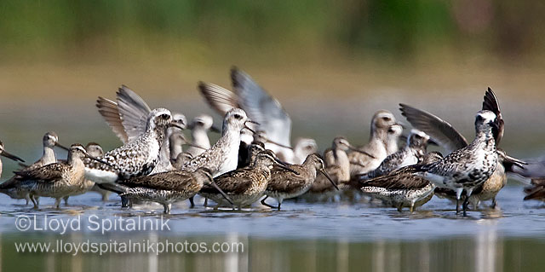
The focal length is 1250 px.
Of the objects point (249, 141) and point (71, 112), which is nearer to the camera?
point (249, 141)

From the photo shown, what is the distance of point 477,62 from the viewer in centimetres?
3284

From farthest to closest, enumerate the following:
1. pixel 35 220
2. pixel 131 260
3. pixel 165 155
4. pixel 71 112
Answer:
pixel 71 112
pixel 165 155
pixel 35 220
pixel 131 260

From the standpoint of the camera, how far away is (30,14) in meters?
30.0

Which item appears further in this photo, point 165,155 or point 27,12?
point 27,12

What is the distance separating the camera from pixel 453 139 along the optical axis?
16.4m

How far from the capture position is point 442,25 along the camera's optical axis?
31953 millimetres

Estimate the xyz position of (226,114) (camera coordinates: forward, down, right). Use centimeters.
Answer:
(1545, -26, -56)

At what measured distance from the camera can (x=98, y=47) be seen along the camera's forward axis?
30.8 metres

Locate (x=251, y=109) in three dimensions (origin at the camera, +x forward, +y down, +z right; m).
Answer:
(18.16, -0.38, -0.30)

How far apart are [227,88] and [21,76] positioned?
190 inches

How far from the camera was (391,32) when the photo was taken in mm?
32094

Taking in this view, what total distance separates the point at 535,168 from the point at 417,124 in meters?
1.64

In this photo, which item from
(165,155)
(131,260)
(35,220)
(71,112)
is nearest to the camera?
(131,260)

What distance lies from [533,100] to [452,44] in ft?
9.22

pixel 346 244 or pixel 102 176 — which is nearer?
pixel 346 244

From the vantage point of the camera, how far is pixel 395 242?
37.3 feet

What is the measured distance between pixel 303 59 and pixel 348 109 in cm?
326

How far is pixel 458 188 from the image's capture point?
13789 millimetres

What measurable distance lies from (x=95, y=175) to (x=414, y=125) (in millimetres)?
4582

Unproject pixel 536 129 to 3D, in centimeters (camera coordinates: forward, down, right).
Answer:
(2600, -14, 547)

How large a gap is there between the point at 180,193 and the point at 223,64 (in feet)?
57.5

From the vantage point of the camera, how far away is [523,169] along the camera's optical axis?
629 inches
